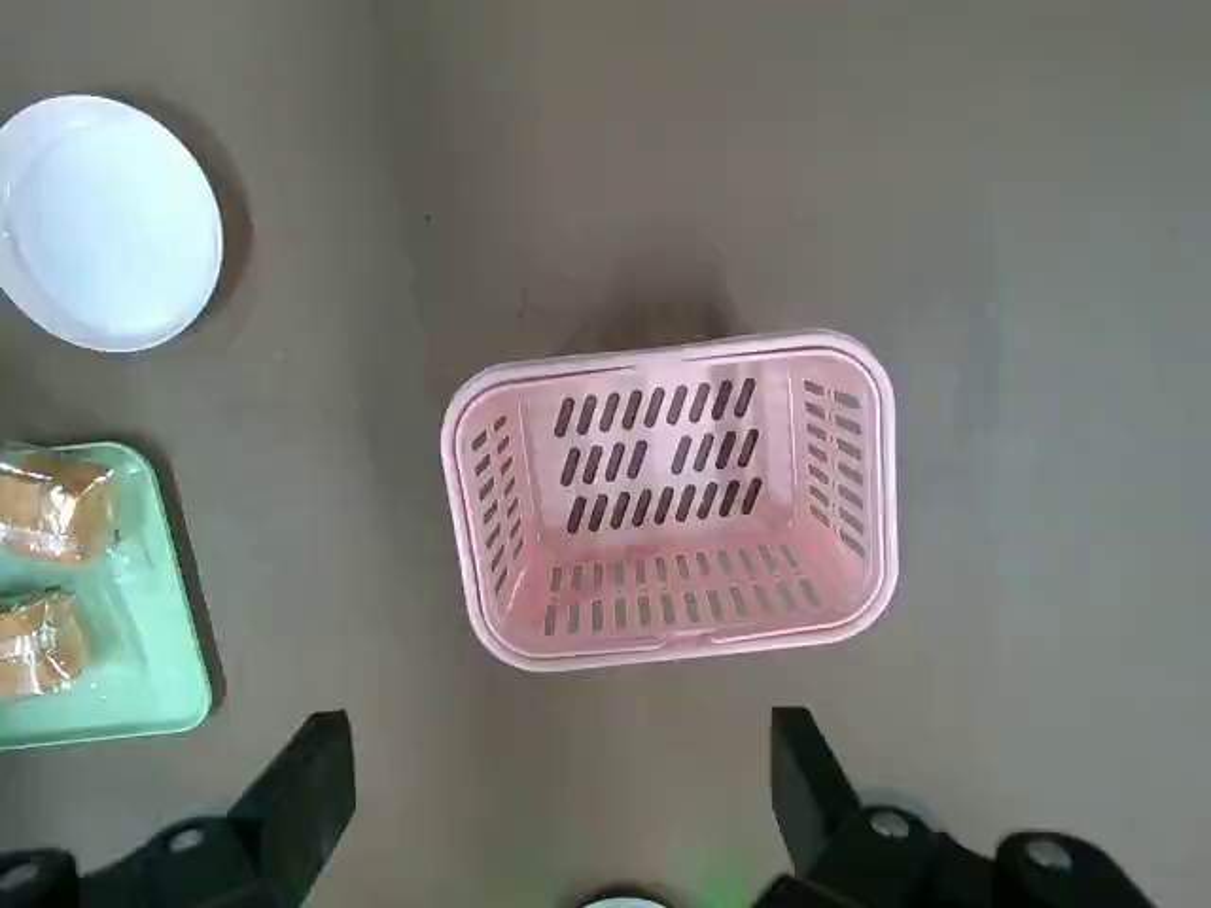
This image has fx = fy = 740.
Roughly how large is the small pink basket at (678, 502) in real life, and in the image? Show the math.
Physical size ~ 27.6 cm
Edge pixels: (455, 523), (894, 480)
Size in the image = sqrt((894 - 455)**2 + (523 - 480)**2) = 441 px
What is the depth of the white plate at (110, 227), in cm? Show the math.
Physical size ~ 18.4 cm
Edge pixels: (110, 101), (110, 350)
Size in the image = 350 - 101 = 249 px
Distance from the camera = focal length * physical size / size in the image = 740 * 18.4 / 249 = 54.7 cm
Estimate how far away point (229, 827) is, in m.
0.11
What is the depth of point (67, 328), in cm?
57.3
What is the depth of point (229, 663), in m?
0.65
